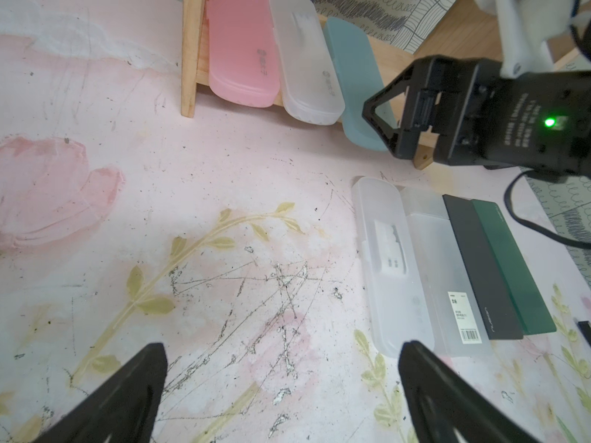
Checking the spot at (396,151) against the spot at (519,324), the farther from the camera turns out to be the spot at (519,324).
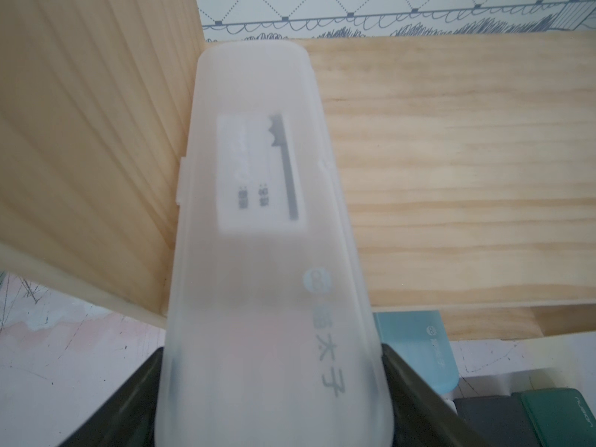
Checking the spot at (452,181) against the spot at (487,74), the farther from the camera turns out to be the spot at (487,74).
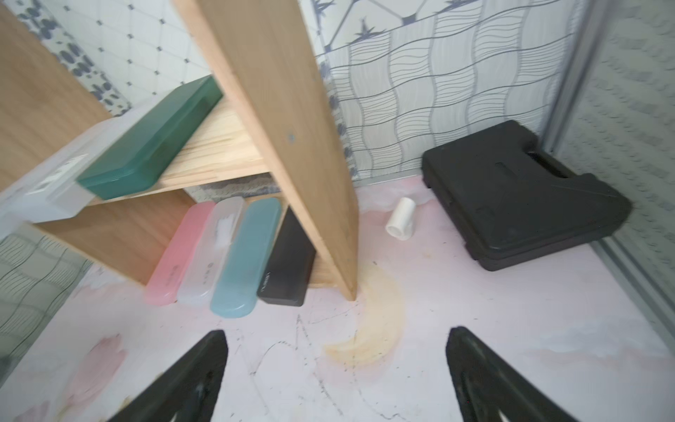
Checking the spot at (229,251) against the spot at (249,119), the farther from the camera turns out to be the spot at (229,251).
